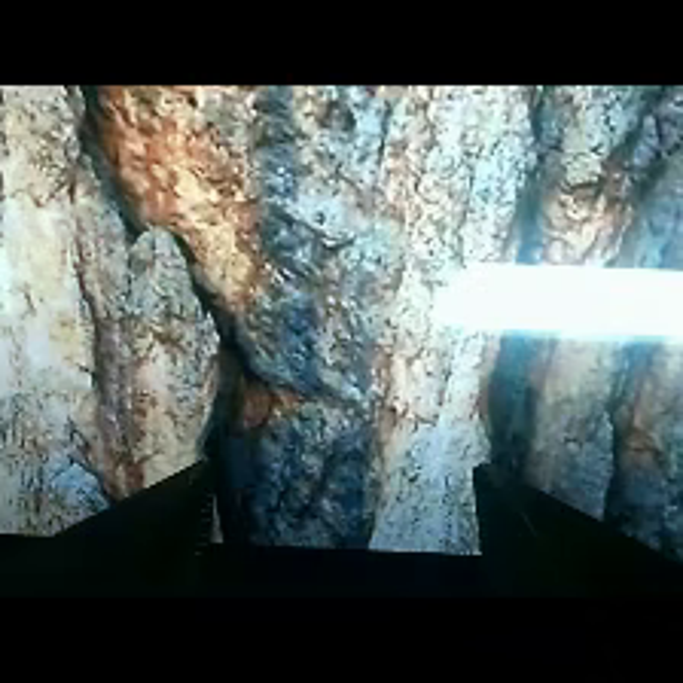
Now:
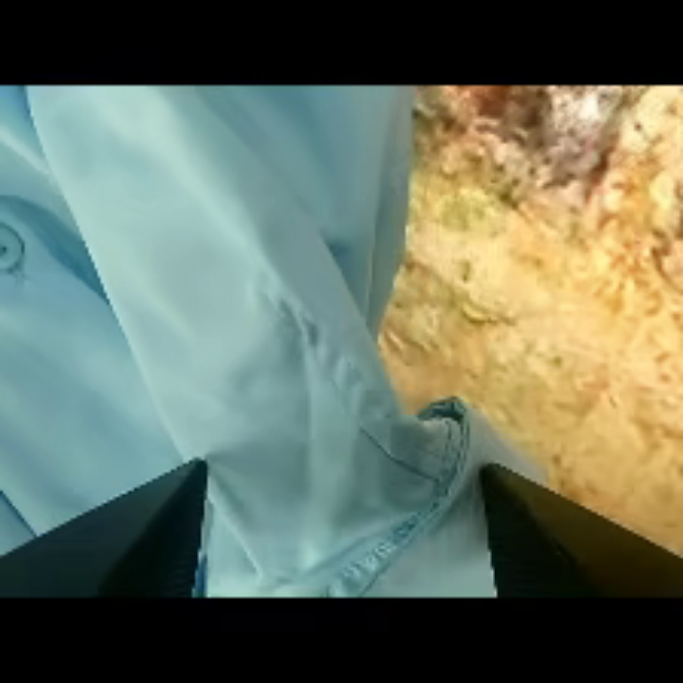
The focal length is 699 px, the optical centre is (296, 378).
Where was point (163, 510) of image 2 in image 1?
on the gripper
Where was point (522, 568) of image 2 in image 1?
on the gripper
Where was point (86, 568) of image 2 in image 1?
on the gripper
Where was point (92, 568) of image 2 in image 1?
on the gripper
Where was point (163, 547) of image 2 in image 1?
on the gripper
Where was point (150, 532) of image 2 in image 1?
on the gripper
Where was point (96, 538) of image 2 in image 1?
on the gripper
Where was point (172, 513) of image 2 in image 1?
on the gripper
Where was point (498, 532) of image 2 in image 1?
on the gripper
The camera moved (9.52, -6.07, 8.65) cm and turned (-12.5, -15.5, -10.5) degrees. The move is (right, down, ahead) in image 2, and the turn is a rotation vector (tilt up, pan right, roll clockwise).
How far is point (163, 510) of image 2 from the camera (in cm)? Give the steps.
Same point in image 1: it moves with the camera, so can't triangulate
Depth by eye ~ 13.5 cm
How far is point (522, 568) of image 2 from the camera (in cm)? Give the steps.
Same point in image 1: it moves with the camera, so can't triangulate
Depth by eye ~ 14.5 cm
